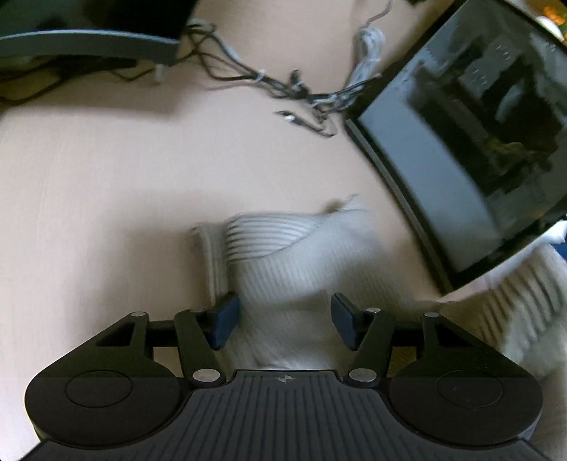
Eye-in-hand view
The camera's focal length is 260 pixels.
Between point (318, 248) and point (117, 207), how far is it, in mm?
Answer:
roughly 146 mm
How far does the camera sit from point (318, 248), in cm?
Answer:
Roughly 17.2 cm.
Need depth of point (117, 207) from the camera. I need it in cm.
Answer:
Approximately 16.7 cm.
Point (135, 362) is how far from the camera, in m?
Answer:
Estimated at 0.060 m.
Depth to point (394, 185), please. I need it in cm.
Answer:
Roughly 39.9 cm.
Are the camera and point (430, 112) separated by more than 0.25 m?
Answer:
Yes.
